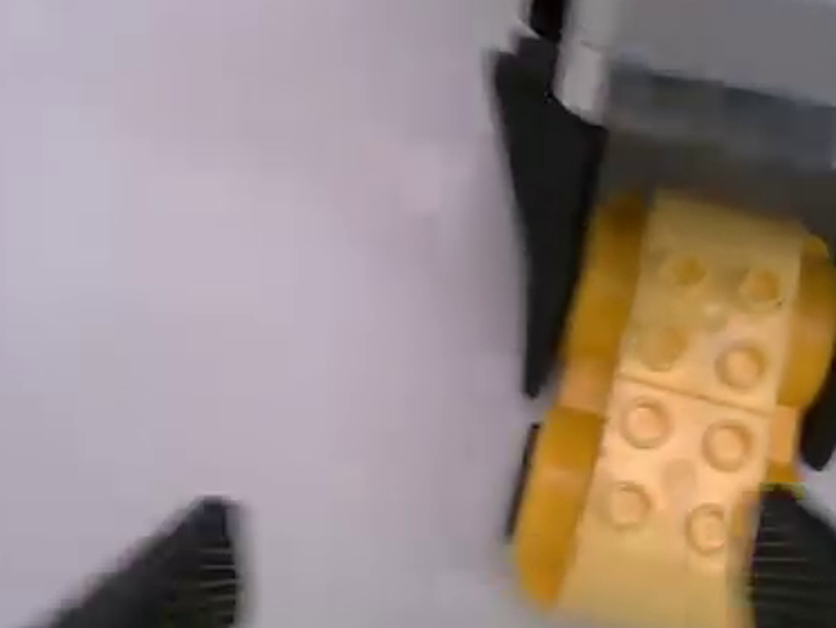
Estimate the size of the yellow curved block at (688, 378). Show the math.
Physical span ≈ 8.7 cm
Edge pixels: (625, 626), (732, 211)
Apparent span = √((732 - 625)² + (626 - 211)²) = 429 px
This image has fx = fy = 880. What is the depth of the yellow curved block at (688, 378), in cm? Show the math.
Depth = focal length × physical span / apparent span = 880 × 8.7 / 429 = 17.8 cm
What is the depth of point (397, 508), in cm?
20.6
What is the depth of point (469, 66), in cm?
24.7
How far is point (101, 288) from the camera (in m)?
0.230
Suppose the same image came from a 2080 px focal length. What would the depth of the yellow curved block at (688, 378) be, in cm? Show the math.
Depth = focal length × physical span / apparent span = 2080 × 8.7 / 429 = 42.2 cm
